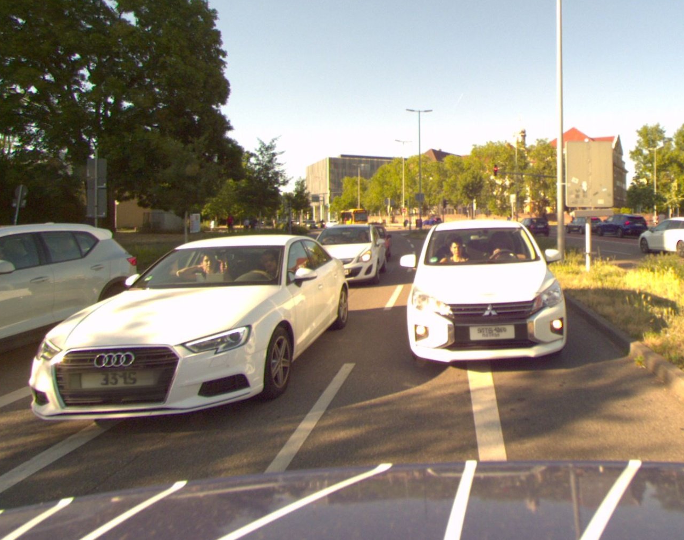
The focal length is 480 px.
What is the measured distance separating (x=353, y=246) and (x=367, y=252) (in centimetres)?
259

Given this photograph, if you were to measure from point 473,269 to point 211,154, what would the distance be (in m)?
31.4

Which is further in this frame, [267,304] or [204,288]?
[204,288]

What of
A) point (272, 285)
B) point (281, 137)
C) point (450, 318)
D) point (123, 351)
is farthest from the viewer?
point (281, 137)

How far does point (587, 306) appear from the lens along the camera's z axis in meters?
7.15

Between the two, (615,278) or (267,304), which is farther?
(615,278)

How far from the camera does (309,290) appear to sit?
17.5ft

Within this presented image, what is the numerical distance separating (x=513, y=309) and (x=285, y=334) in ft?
7.09

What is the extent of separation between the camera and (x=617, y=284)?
31.4 ft

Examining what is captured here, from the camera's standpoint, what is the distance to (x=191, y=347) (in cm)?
415

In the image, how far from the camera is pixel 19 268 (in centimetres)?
695

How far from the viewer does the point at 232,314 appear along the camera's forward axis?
4629 millimetres

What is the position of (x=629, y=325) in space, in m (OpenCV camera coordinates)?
(3.83, 0.79, 5.83)

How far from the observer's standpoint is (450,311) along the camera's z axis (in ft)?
15.0

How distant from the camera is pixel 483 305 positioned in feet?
14.9

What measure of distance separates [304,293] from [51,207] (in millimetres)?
41038

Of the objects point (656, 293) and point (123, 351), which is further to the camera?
point (656, 293)

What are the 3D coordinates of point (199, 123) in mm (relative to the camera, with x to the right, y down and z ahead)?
(-8764, -9730, 34643)

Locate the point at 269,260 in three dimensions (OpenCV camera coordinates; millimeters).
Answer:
(-685, -116, 5645)

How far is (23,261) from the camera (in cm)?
682

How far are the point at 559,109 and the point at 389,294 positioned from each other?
7.30m

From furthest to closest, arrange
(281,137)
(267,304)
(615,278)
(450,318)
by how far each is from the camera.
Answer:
(281,137) > (615,278) > (267,304) > (450,318)

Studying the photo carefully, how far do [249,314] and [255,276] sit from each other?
8.22ft
